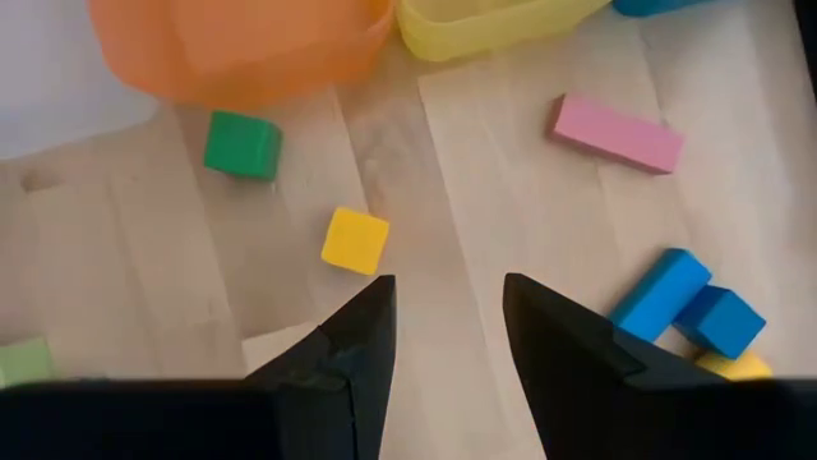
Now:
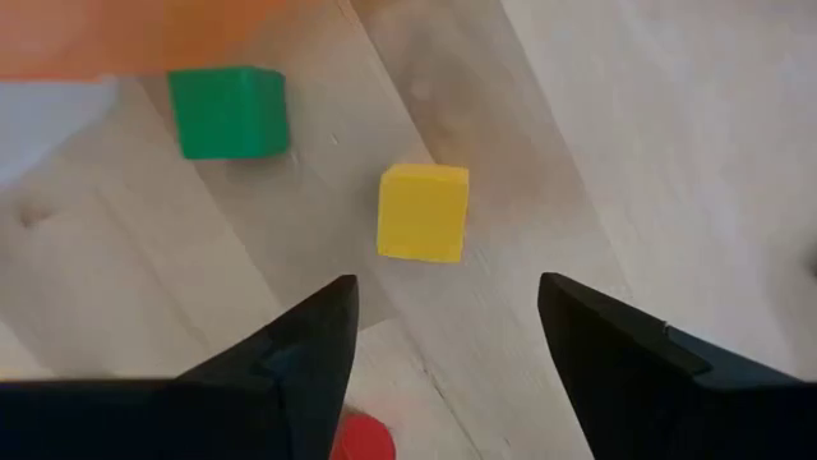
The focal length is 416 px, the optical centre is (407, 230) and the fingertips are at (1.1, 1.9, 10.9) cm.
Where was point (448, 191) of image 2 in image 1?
[377, 228]
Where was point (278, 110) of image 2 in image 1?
[275, 153]
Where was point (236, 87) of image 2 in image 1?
[258, 131]
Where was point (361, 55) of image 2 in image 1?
[338, 135]
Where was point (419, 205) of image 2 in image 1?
[356, 230]
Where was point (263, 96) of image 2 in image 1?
[271, 142]
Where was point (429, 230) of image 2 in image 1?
[359, 249]
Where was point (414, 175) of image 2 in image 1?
[356, 214]
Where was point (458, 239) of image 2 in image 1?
[375, 261]
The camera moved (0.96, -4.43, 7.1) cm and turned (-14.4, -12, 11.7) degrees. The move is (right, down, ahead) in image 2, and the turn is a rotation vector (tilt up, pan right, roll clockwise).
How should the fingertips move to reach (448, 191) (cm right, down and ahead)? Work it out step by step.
Match in image 1: (377, 228)
Lens distortion: small
Corrected for the turn = (377, 228) rotated by (14.4, 12, -11.7) degrees = (454, 118)
Parallax in y = 118 − 191 = -73 px
Pixels from centre = 118 − 230 = -112 px
Depth = (focal length × move down − pixels from centre × move ahead) / parallax = (416 × (-4.43) − (-112) × 7.1) / (-73) = (-1842.88 − (-795.2)) / (-73) = -1047.68 / (-73) = 14.4 cm
Right of the camera = (x − centre x) × depth / focal length = (448 − 407) × 14.4 / 416 = 1.4 cm
Down from the camera = (y − centre y) × depth / focal length = (191 − 230) × 14.4 / 416 = -1.4 cm
Offset = (right, down, depth) − fingertips = (1.4, -1.4, 14.4) − (1.1, 1.9, 10.9) = (0.3, -3.3, 3.5) cm
Would closing now pinch that exact spot? no
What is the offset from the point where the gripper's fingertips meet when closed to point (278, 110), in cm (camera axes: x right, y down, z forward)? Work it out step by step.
Match in image 1: (275, 153)
Lens distortion: small
Corrected for the turn = (275, 153) rotated by (14.4, 12, -11.7) degrees = (336, 66)
Parallax in x = 336 − 278 = 58 px
Pixels from centre = 336 − 407 = -71 px
Depth = (focal length × move right − pixels from centre × move ahead) / parallax = (416 × 0.96 − (-71) × 7.1) / 58 = (399.36 − (-504.1)) / 58 = 903.46 / 58 = 15.6 cm
Right of the camera = (x − centre x) × depth / focal length = (278 − 407) × 15.6 / 416 = -4.8 cm
Down from the camera = (y − centre y) × depth / focal length = (110 − 230) × 15.6 / 416 = -4.5 cm
Offset = (right, down, depth) − fingertips = (-4.8, -4.5, 15.6) − (1.1, 1.9, 10.9) = (-5.9, -6.4, 4.7) cm
Would closing now pinch that exact spot? no
